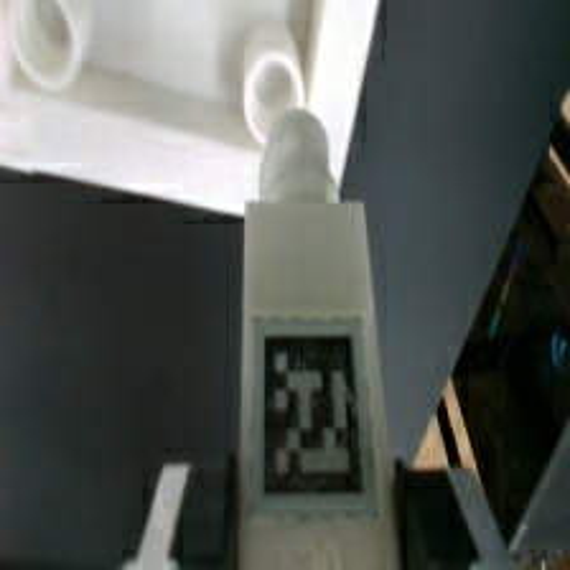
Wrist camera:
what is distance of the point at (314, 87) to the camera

around 8 inches

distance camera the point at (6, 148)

around 8 inches

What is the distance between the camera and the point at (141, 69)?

around 9 inches

